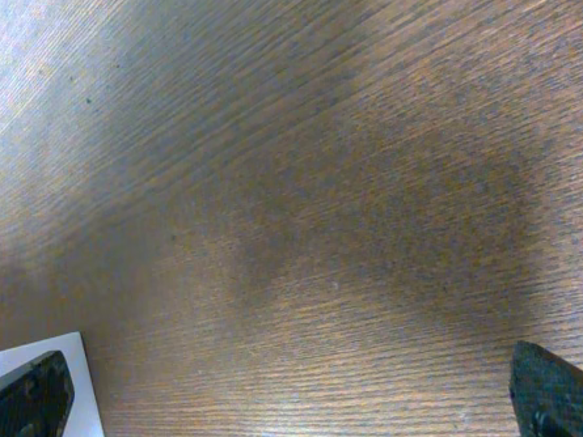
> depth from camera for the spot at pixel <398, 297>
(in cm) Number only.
14.2
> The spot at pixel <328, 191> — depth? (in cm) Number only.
15.5
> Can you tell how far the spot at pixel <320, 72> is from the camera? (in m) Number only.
0.154
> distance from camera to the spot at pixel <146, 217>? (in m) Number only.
0.211
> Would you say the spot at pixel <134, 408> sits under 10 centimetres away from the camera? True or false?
False
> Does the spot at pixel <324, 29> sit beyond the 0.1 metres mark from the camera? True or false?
True
